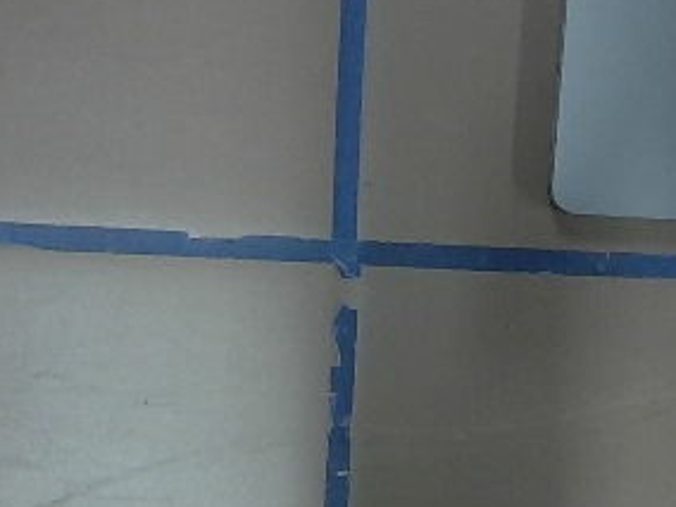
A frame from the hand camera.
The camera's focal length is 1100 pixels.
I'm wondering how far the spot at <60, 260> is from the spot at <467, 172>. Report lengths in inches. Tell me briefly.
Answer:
My estimate is 6.6 inches.
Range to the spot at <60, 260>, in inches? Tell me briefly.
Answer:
Around 17.7 inches.
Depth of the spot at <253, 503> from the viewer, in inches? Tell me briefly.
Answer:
The depth is 17.8 inches.
